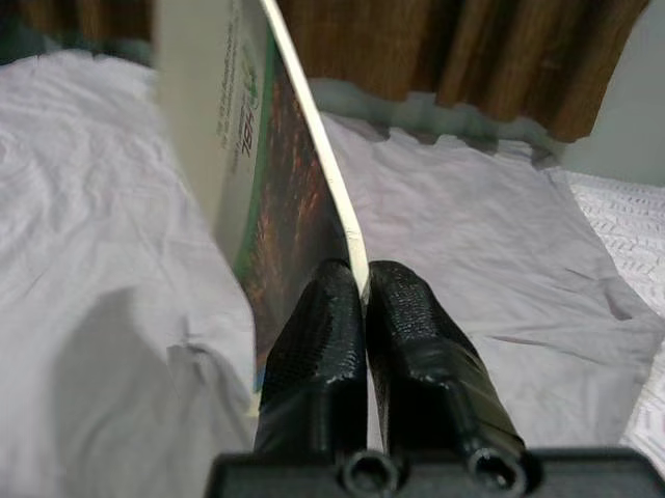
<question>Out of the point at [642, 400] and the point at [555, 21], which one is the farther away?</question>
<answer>the point at [555, 21]</answer>
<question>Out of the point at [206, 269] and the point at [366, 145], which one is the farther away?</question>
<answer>the point at [366, 145]</answer>
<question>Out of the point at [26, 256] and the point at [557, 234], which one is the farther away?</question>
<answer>the point at [557, 234]</answer>
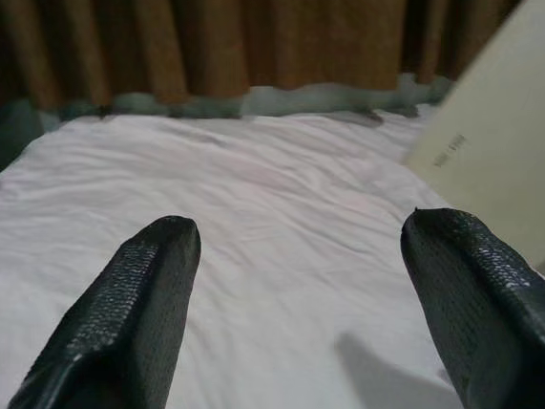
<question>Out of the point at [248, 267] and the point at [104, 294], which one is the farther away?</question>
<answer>the point at [248, 267]</answer>
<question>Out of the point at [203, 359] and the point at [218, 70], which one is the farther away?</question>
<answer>the point at [218, 70]</answer>
